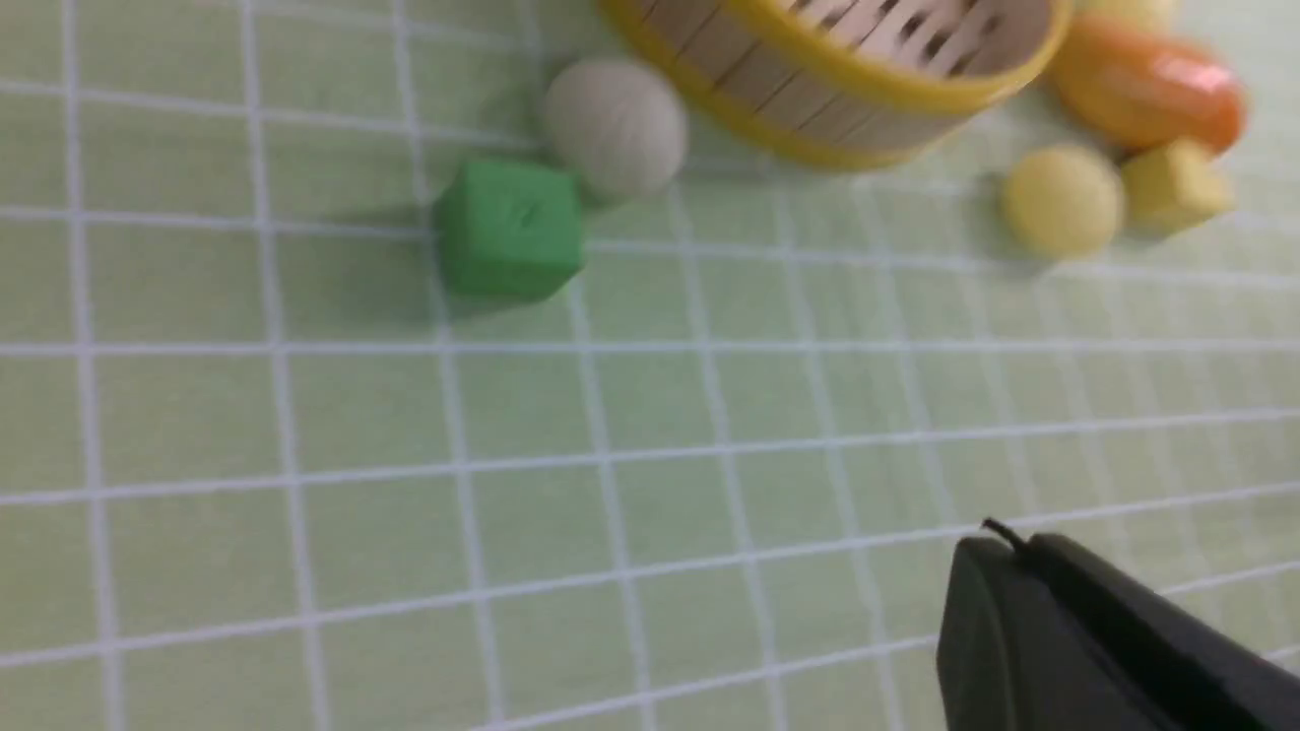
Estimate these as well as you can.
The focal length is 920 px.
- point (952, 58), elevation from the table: 38 millimeters
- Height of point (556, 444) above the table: 0 millimeters
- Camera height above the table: 267 millimeters
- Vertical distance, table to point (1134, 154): 24 millimeters
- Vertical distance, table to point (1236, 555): 0 millimeters
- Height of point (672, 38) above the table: 33 millimeters
